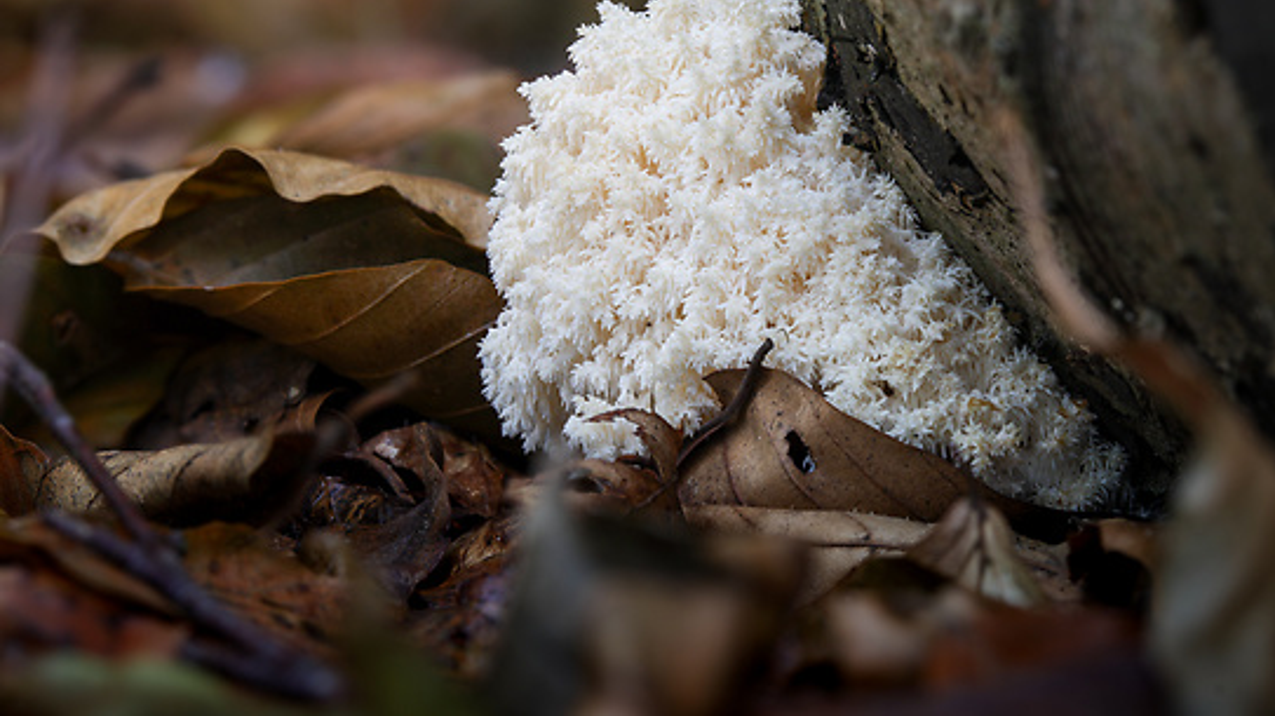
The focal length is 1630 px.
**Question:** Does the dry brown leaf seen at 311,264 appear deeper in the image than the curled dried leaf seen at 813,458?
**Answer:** yes

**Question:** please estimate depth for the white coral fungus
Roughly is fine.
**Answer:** 279 millimeters

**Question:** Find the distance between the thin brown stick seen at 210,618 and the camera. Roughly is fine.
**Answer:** 213 millimeters

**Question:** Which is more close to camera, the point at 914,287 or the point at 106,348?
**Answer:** the point at 914,287

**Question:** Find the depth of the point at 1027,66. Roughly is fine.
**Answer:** 229 millimeters

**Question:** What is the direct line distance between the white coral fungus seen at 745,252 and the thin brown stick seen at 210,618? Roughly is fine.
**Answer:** 107 millimeters

